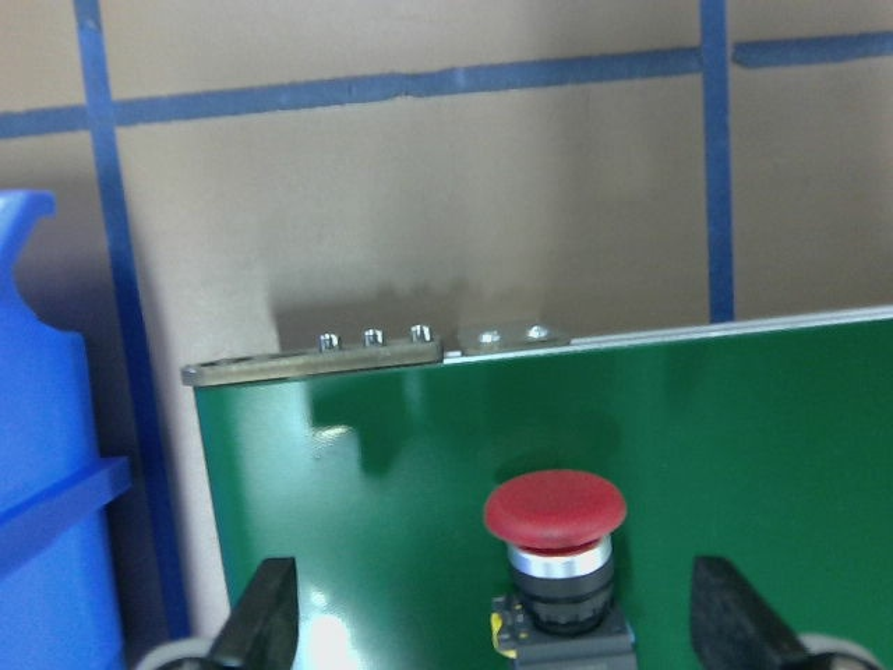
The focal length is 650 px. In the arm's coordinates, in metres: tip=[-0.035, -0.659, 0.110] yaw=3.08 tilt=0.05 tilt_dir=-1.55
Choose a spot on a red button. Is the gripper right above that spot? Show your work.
Red button: pixel (547, 510)
Spot straight below the gripper: (492, 516)
Offset right in the image ≈ 0.016 m
Offset up in the image ≈ 0.003 m
Image right, in the arm's axes = (cos(yaw), sin(yaw)) = (cos(3.08), sin(3.08)) = (-0.998, 0.062)
Image up, in the arm's axes = (-sin(yaw), cos(yaw)) = (-0.062, -0.998)
Move = offset right × image right + offset up × image up = 0.016 × (-0.998, 0.062) + 0.003 × (-0.062, -0.998) = (-0.016, -0.002) m
Goal = tip + move = (-0.035, -0.659) + (-0.016, -0.002) = (-0.051, -0.661) m
Length of the move = √((-0.016)² + (-0.002)²) = 0.016 m
Lined up (within 0.02 m)? 0.016 < 0.02, so yes
